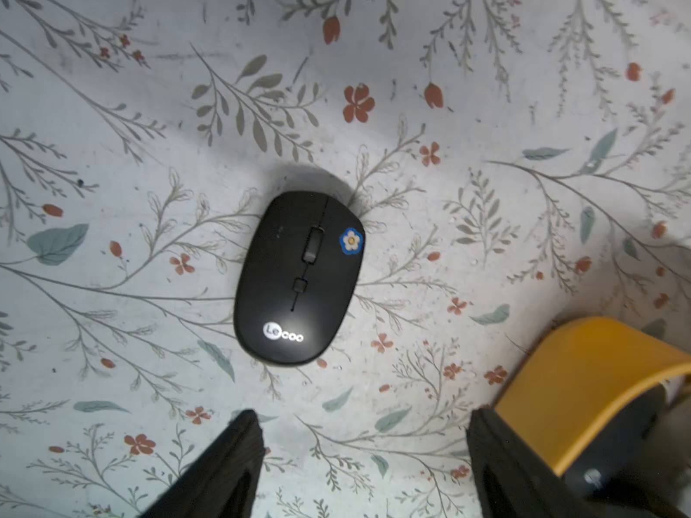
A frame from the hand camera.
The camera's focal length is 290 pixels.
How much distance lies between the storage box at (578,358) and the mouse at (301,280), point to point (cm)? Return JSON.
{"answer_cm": 17}
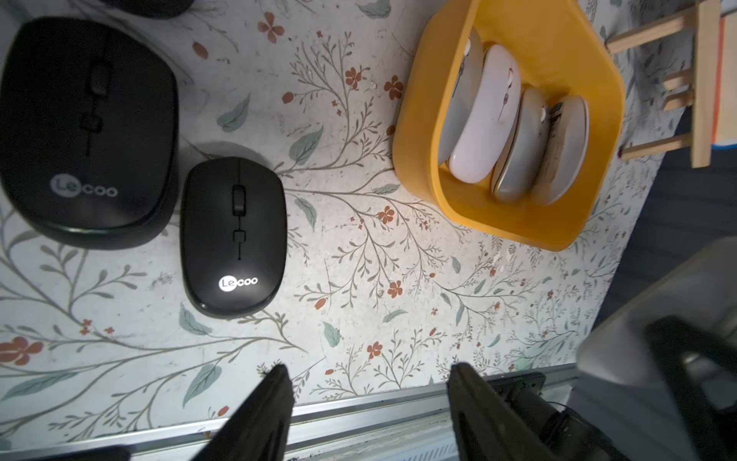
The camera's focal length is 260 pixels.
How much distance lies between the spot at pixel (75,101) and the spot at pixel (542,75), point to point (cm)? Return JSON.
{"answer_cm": 34}
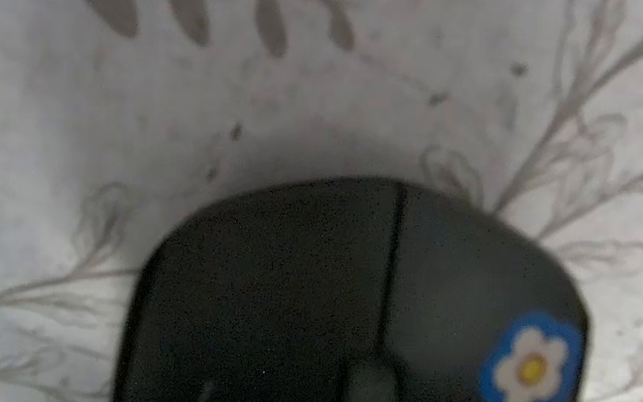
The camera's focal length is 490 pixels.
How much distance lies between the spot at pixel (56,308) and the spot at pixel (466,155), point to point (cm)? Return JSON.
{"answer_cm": 6}
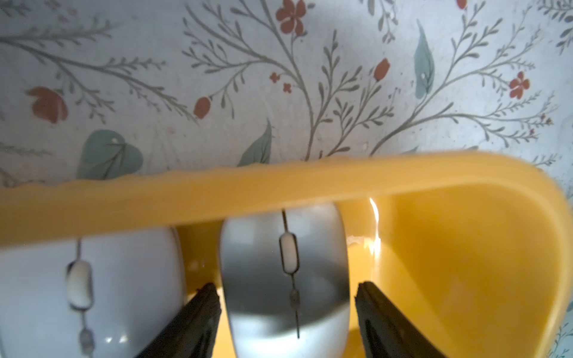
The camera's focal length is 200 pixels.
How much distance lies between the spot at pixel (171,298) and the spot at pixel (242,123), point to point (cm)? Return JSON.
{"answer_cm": 7}
